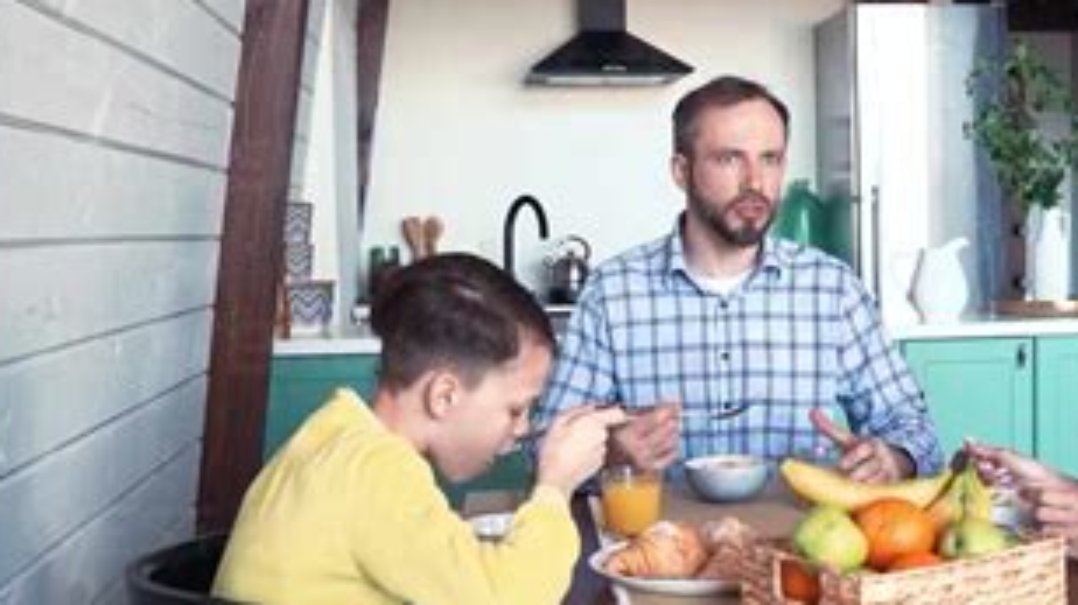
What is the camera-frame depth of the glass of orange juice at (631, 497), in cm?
170.6
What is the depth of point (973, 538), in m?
1.259
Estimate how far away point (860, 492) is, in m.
1.584
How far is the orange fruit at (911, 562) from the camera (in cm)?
123.2
